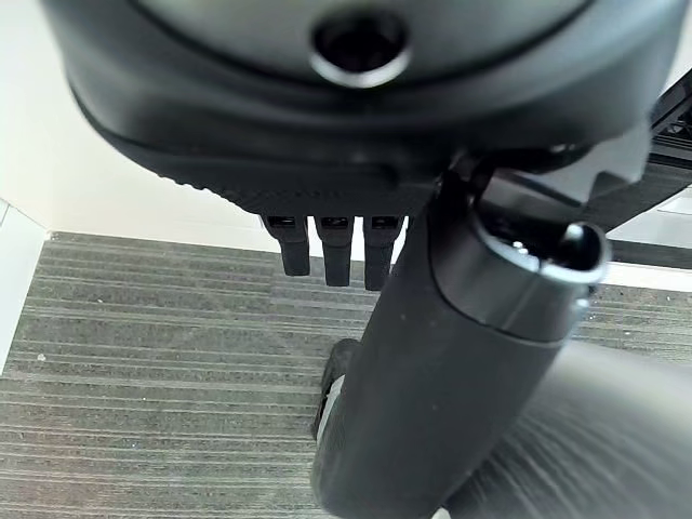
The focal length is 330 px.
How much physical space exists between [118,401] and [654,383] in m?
0.67

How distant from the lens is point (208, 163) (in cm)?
6.0

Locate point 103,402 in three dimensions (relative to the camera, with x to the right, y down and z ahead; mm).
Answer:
(-414, 212, 522)

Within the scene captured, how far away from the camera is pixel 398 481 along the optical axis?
9.6cm

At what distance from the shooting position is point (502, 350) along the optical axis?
65 millimetres

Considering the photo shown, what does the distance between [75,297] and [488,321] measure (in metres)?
0.72

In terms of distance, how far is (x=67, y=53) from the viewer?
4.6cm

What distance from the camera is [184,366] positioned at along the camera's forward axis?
1.829 feet

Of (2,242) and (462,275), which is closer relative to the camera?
(462,275)

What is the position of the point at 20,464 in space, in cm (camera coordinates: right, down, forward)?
(-51.8, 29.5, 47.9)

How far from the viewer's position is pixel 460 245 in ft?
0.20

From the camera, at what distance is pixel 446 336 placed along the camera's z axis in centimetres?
6.8

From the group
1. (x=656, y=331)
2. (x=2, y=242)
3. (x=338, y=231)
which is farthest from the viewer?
(x=656, y=331)

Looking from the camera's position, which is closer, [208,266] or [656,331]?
[208,266]

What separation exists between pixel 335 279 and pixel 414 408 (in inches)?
3.96

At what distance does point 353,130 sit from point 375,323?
5.0 cm

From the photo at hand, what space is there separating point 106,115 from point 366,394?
0.08m

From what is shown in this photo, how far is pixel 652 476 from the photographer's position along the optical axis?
0.202 ft

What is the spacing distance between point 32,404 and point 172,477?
24.8cm

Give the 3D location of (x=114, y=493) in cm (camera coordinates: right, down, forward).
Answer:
(-37.6, 34.0, 49.1)

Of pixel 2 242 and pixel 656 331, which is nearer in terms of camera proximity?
pixel 2 242

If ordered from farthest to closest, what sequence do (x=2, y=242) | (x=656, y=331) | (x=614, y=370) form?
(x=656, y=331) > (x=2, y=242) > (x=614, y=370)

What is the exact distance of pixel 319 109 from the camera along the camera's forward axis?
0.166 ft
